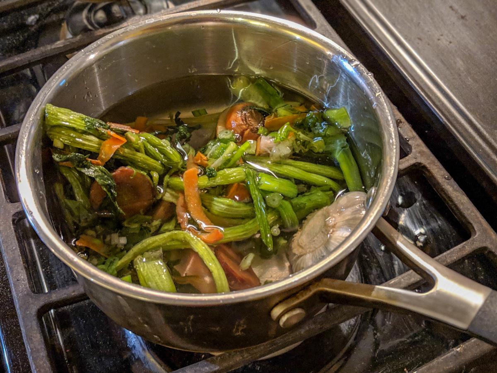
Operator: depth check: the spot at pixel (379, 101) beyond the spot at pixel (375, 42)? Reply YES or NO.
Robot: NO
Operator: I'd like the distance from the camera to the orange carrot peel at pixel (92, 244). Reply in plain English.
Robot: The orange carrot peel at pixel (92, 244) sits about 35.6 centimetres away.
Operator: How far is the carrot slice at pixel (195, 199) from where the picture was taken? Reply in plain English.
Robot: Its depth is about 36.7 centimetres.
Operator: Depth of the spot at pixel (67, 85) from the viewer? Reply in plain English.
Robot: The camera is 36.3 centimetres from the spot at pixel (67, 85).
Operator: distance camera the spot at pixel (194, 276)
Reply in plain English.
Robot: It's about 34.5 centimetres away.
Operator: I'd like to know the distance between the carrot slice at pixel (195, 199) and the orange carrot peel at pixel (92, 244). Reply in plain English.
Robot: That's roughly 6.3 centimetres.
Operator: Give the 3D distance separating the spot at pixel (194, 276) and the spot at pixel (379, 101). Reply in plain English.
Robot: Roughly 13.7 centimetres in a straight line.
